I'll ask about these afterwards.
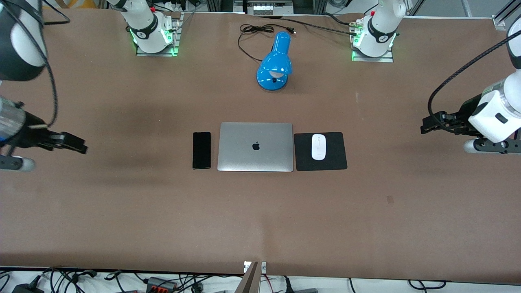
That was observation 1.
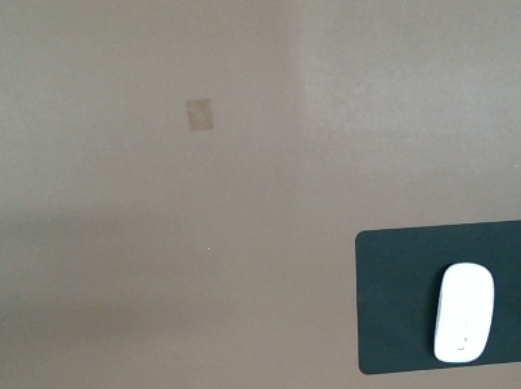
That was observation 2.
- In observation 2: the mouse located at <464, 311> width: 2.4 in
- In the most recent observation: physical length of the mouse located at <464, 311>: 4.4 in
